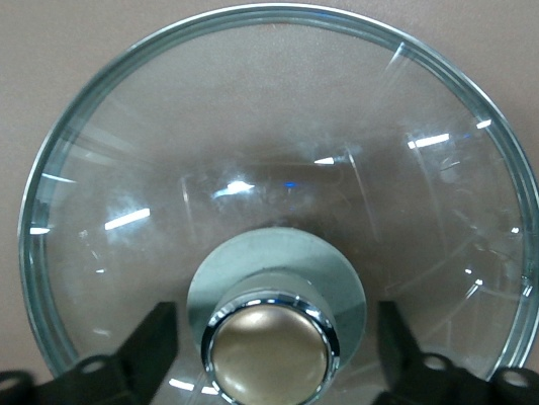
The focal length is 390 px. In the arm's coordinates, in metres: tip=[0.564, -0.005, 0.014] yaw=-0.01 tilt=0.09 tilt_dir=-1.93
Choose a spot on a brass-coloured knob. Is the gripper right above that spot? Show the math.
Brass-coloured knob: pixel (269, 354)
Going straight down, the gripper lands at: (277, 314)
Gap right in the image ≈ 0.002 m
Gap up in the image ≈ 0.012 m (measured in the arm's xy plane; from this camera angle, the point appears below the landing spot)
Image right, in the arm's axes = (cos(yaw), sin(yaw)) = (cos(-0.01), sin(-0.01)) = (1.000, -0.010)
Image up, in the arm's axes = (-sin(yaw), cos(yaw)) = (0.010, 1.000)
Move = gap right × image right + gap up × image up = 0.002 × (1.000, -0.010) + 0.012 × (0.010, 1.000) = (0.002, 0.012) m
Target = tip + move = (0.564, -0.005) + (0.002, 0.012) = (0.566, 0.007) m
Length of the move = √(0.002² + 0.012²) = 0.012 m
Lined up (within 0.02 m)? 0.012 < 0.02, so yes
